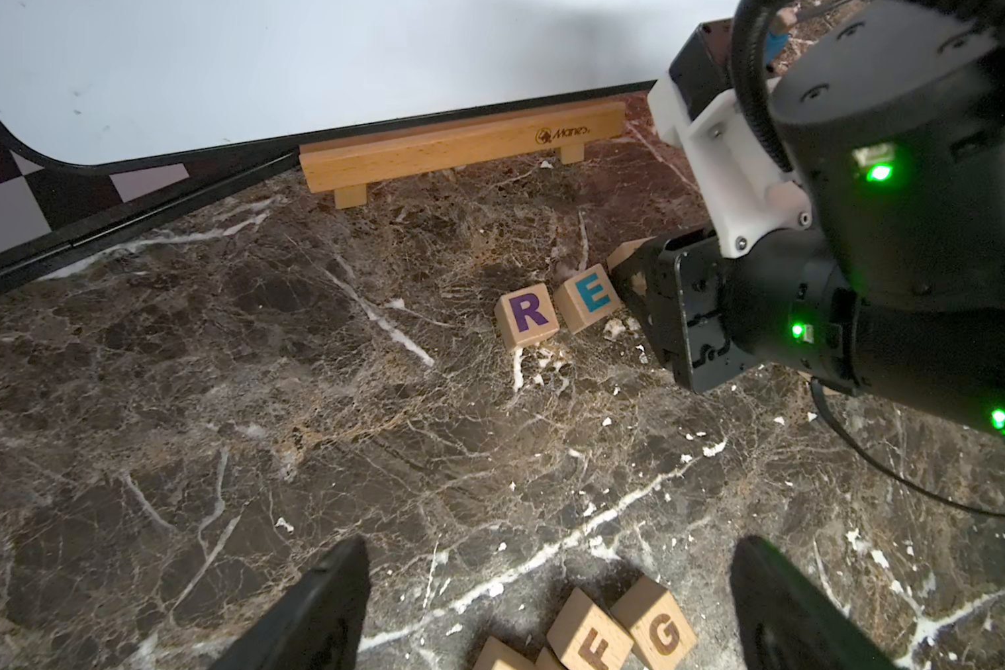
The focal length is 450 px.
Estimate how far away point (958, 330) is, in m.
0.127
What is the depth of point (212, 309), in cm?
25.2
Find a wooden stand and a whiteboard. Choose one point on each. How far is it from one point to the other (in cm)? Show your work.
Wooden stand: pixel (345, 163), depth ≈ 23.3 cm
Whiteboard: pixel (138, 40), depth ≈ 18.2 cm
Difference in the image plane ≈ 7.1 cm
Depth difference = 23.3 - 18.2 = 5.1 cm
Straight-line distance = √(difference in the image plane² + depth difference²) = √(7.1² + 5.1²) = 8.7 cm
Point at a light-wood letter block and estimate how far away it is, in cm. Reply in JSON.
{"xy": [587, 641], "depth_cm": 22.9}
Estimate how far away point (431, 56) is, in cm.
23.4
